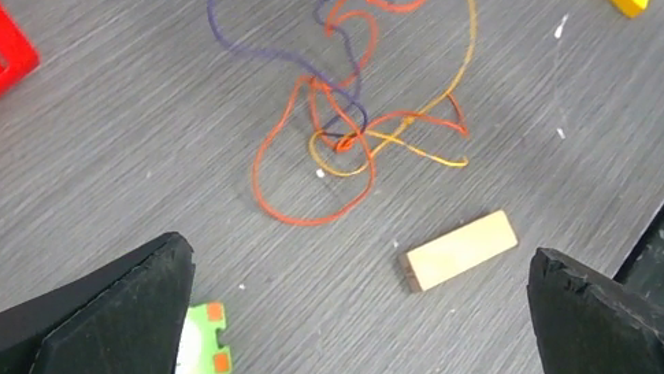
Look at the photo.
lateral correction for the owl toy at (197, 354) = left
the owl toy at (197, 354) forward distance from tips along the gripper's pointing direction = 0.040 meters
